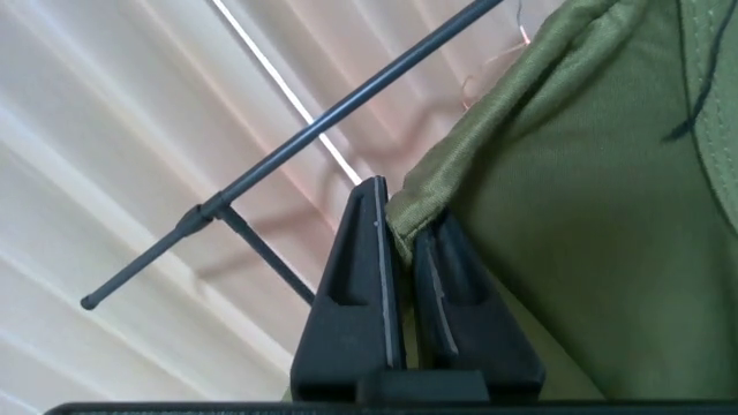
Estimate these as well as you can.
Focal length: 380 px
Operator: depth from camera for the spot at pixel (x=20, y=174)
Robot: Roughly 0.686 metres.
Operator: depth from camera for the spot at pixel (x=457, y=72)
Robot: Roughly 0.733 metres.
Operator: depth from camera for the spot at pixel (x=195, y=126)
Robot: Roughly 0.700 metres.
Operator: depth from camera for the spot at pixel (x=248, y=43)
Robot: Roughly 0.645 metres.
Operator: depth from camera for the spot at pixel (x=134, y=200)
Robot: Roughly 0.732 metres.
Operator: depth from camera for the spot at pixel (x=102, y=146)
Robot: Roughly 0.686 metres.
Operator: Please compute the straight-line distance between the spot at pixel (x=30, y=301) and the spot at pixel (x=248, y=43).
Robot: Roughly 0.720 metres in a straight line.
